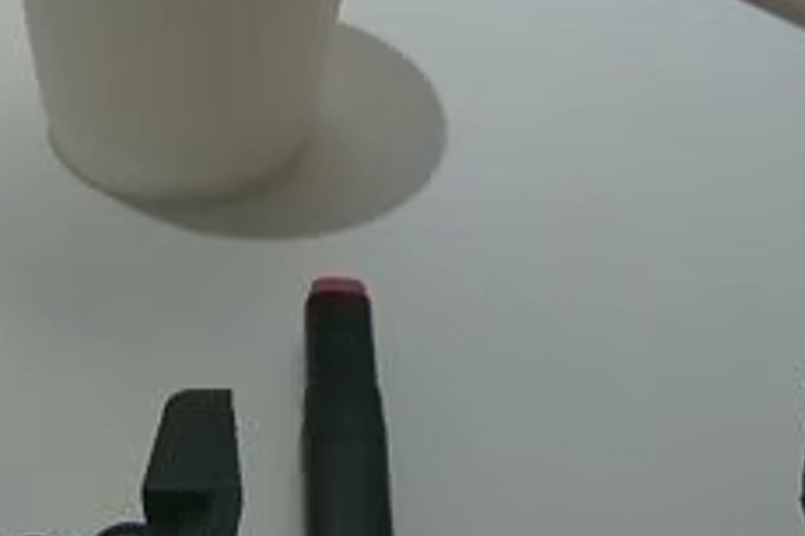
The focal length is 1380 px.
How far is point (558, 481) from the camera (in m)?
0.27
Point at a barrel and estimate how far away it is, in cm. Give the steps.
Location: (348, 527)
Endpoints: (304, 510), (391, 507)
Apparent span = sqrt((391 - 304)^2 + (510 - 507)^2) = 87 px
Real span: about 1.5 cm
Distance = focal length * real span / apparent span = 1380 * 1.5 / 87 = 23.8 cm
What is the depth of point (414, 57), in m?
0.38
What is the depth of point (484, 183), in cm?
33.9
